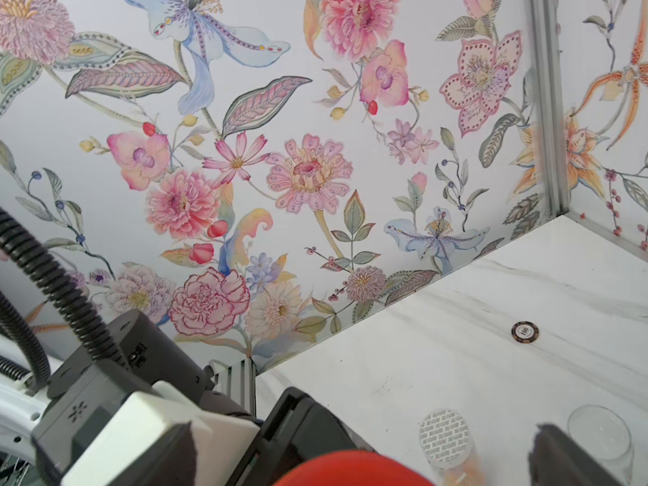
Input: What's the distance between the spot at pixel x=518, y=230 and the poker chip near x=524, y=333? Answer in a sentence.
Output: From the spot at pixel x=518, y=230 to the poker chip near x=524, y=333 it is 31.3 centimeters.
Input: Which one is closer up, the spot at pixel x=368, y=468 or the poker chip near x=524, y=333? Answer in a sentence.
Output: The nearer to the camera, of the spot at pixel x=368, y=468 and the poker chip near x=524, y=333, is the spot at pixel x=368, y=468.
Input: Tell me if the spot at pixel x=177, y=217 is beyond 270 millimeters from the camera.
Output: Yes
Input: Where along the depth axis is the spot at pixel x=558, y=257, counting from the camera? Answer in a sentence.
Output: The spot at pixel x=558, y=257 is at a depth of 64.5 centimeters.
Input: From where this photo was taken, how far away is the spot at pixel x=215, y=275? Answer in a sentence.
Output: From where the picture was taken, the spot at pixel x=215, y=275 is about 72.3 centimeters away.
